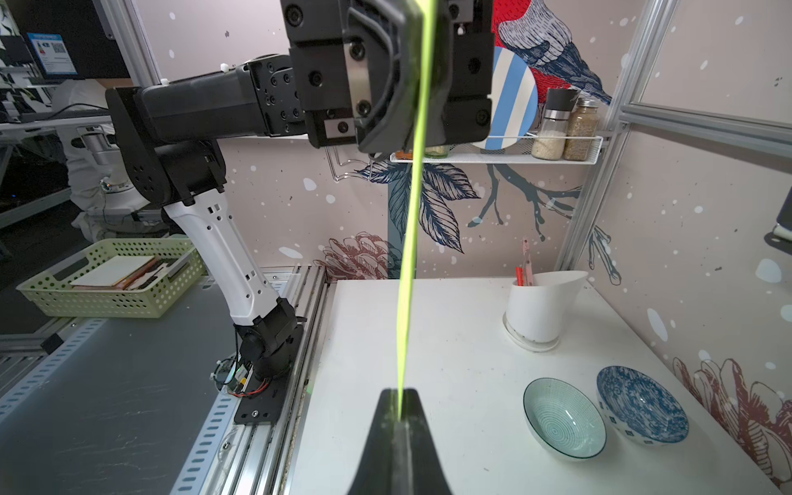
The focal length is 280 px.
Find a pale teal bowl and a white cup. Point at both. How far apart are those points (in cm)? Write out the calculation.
Pale teal bowl: at (565, 420), depth ≈ 44.5 cm
White cup: at (537, 306), depth ≈ 53.1 cm
Difference in the image plane ≈ 15.2 cm
Depth difference = 53.1 − 44.5 = 8.6 cm
Straight-line distance = √(difference in the image plane² + depth difference²) = √(15.2² + 8.6²) = 17.5 cm
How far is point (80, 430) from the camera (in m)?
0.444
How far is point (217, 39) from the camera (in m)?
0.551
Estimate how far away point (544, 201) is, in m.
0.762
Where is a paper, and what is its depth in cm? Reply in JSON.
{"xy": [114, 270], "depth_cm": 72.7}
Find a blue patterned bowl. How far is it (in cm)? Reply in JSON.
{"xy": [642, 409], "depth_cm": 47.3}
